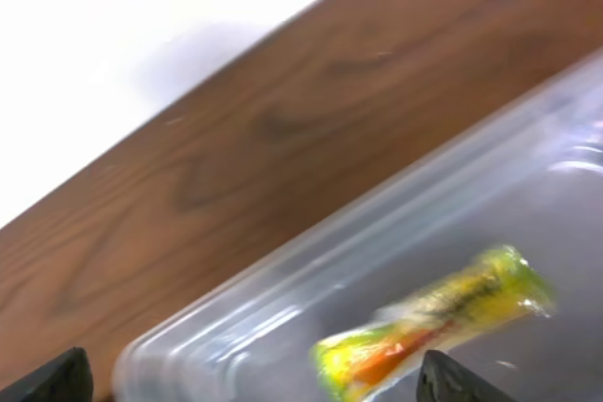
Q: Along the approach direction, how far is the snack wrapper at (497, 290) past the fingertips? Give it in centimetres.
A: 14.2 centimetres
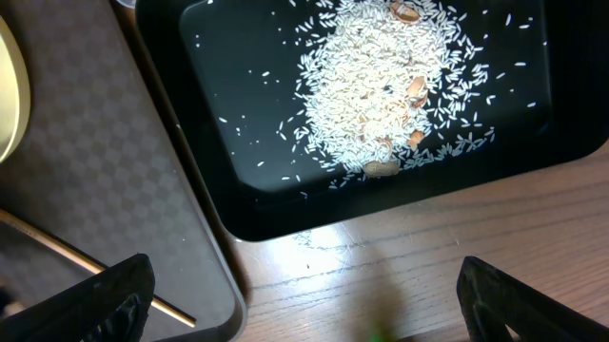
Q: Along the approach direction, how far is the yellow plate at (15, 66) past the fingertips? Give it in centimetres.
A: 16.5 centimetres
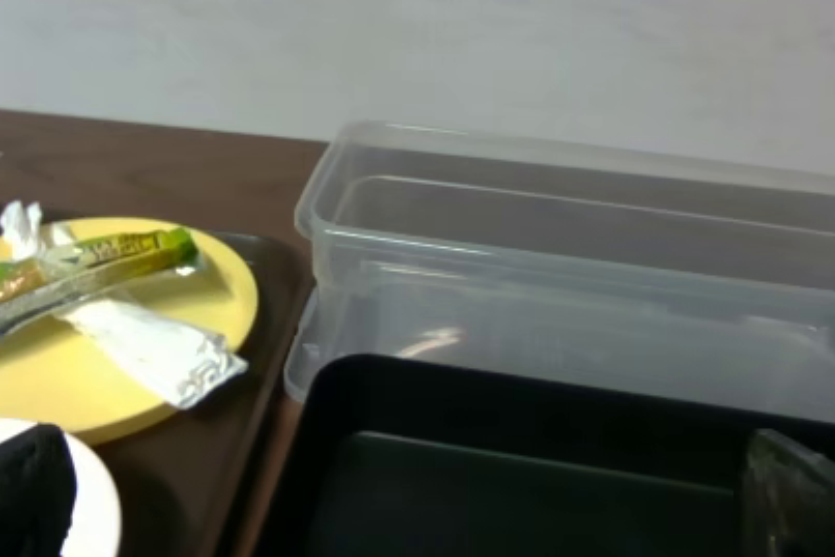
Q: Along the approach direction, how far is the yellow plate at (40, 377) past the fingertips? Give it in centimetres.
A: 19.8 centimetres
